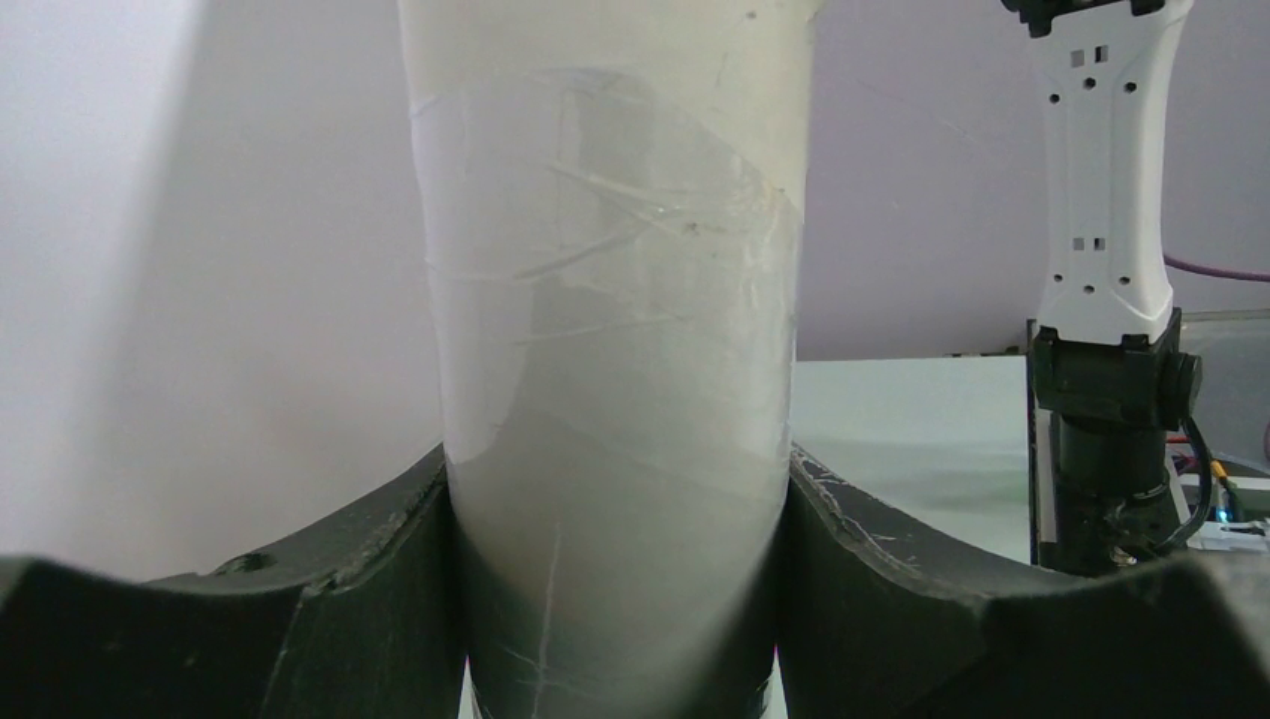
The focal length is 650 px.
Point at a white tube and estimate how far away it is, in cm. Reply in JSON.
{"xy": [610, 111], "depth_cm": 7.5}
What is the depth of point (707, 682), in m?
0.099
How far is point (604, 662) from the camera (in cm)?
9.5
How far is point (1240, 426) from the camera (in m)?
0.511
